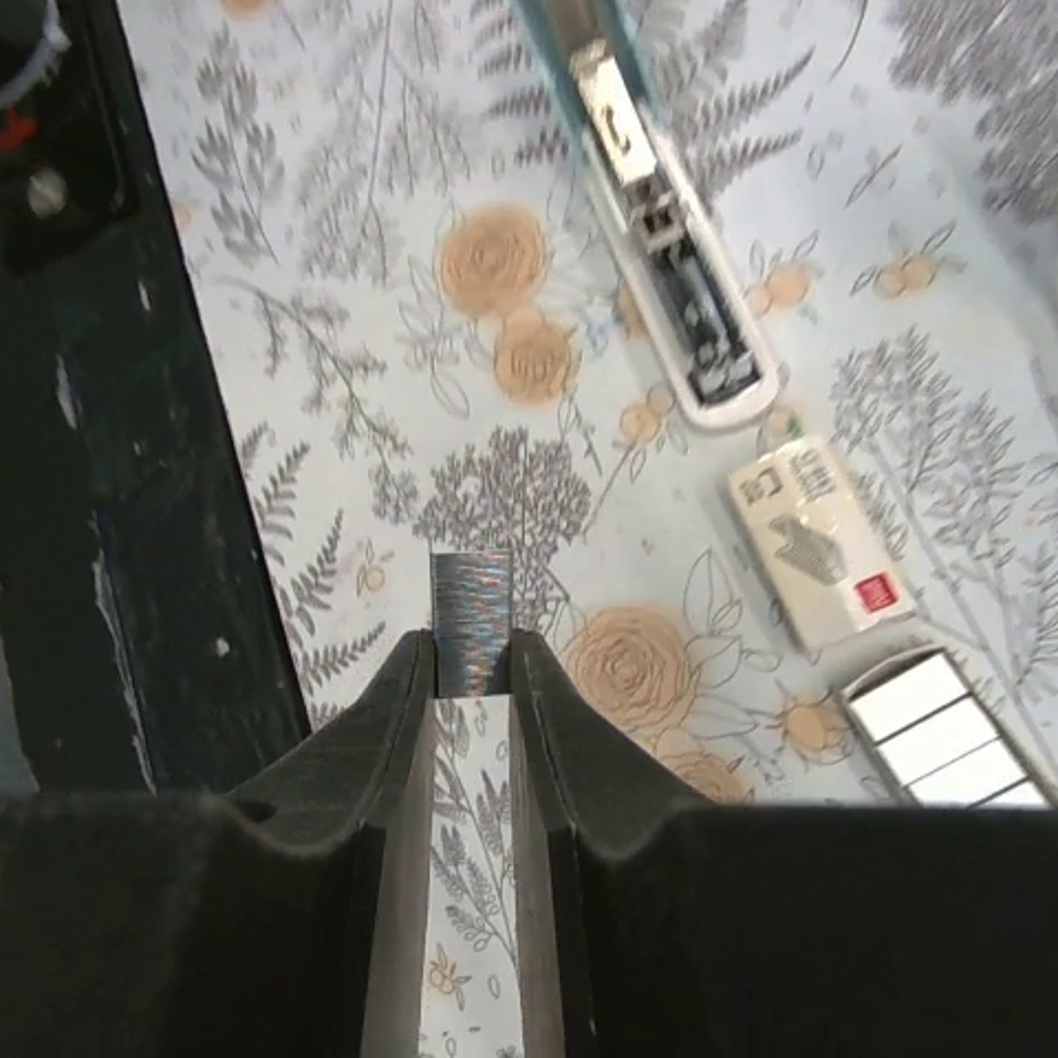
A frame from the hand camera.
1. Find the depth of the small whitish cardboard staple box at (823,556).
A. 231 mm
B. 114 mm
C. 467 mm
A
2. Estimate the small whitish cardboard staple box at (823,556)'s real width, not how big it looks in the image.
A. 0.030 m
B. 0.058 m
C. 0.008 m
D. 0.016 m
A
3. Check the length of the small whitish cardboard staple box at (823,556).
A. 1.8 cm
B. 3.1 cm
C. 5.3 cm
C
